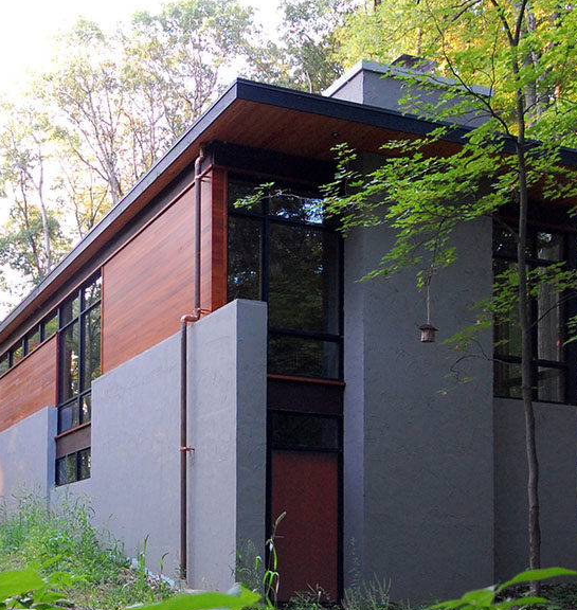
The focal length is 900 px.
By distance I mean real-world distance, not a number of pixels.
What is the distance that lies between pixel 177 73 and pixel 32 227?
780 cm

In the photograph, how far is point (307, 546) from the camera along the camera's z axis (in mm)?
8615

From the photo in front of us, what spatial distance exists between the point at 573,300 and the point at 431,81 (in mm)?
4256

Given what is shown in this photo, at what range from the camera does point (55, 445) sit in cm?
1426

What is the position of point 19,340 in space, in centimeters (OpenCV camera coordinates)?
(-528, 70, 1754)

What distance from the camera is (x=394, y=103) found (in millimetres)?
9645

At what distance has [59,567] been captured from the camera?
936 cm

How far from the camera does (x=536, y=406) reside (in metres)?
10.2

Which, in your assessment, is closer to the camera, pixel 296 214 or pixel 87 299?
pixel 296 214

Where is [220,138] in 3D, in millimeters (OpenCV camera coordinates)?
(-665, -1634, 8838)

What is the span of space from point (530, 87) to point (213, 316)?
3.54 meters

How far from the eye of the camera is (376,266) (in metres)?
9.10

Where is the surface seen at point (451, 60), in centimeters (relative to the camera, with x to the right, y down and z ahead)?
(133, -200, 745)

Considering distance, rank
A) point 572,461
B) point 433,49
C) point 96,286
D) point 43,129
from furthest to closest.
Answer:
1. point 43,129
2. point 96,286
3. point 572,461
4. point 433,49

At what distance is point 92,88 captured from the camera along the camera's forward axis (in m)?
26.9

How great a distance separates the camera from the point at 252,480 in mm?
8035

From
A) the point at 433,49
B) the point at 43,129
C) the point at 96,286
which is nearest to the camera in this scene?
the point at 433,49

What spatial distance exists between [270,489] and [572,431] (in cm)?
390

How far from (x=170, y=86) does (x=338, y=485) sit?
66.8ft

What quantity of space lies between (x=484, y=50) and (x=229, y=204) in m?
2.93

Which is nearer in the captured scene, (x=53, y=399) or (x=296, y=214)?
(x=296, y=214)

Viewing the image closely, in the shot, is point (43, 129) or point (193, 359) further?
point (43, 129)

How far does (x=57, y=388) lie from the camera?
14.3 m
